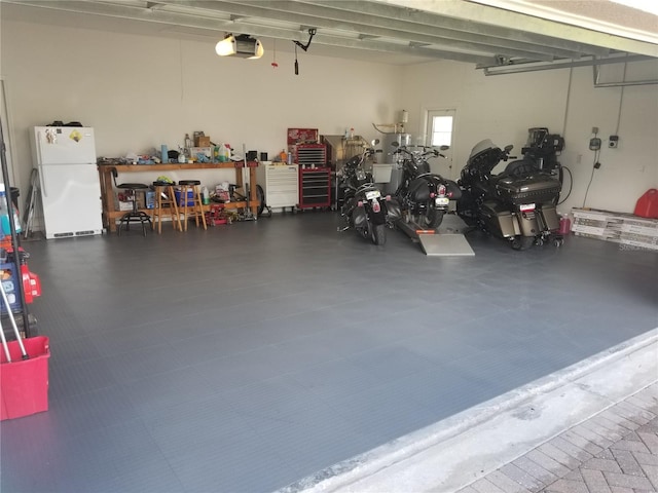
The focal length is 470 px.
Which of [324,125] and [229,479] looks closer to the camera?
[229,479]

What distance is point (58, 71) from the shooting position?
6859mm

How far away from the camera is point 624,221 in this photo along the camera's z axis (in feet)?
22.2

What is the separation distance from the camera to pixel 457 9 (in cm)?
264

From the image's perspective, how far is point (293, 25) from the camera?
4.99 metres

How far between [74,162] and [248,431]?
5.58 meters

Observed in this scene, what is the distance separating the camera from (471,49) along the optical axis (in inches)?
234

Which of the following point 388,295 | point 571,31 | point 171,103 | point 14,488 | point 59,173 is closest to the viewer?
point 14,488

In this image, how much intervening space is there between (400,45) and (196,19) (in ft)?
8.34

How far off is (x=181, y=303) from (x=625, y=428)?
3.31 meters

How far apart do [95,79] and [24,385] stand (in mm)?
6084

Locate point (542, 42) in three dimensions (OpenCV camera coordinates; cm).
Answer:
(235, -225, 522)

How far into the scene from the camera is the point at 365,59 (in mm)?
9516

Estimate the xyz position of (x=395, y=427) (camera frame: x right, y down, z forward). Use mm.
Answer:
(334, 915, 2391)

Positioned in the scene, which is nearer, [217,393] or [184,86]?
[217,393]

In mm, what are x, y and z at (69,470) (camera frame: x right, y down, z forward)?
(-1120, 969, 2045)

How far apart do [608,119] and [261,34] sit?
530 centimetres

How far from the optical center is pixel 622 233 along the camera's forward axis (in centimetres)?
682

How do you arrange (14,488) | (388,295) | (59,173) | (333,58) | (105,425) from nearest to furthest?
(14,488) < (105,425) < (388,295) < (59,173) < (333,58)

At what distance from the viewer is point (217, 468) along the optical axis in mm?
2080

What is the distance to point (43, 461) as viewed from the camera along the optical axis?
2.09 metres

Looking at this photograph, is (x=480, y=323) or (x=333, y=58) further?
(x=333, y=58)

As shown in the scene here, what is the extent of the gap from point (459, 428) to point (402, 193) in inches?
200
